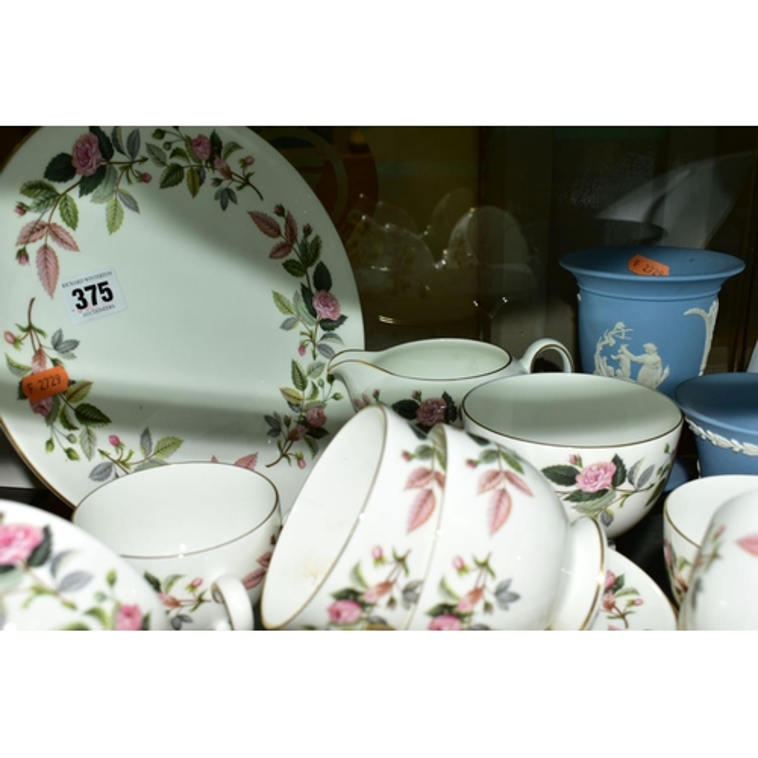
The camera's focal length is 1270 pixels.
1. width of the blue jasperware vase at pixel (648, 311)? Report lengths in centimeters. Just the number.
8.8
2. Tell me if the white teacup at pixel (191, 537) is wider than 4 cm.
Yes.
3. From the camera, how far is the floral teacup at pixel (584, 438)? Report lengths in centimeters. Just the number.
61.0
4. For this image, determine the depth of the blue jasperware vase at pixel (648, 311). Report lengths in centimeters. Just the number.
63.3
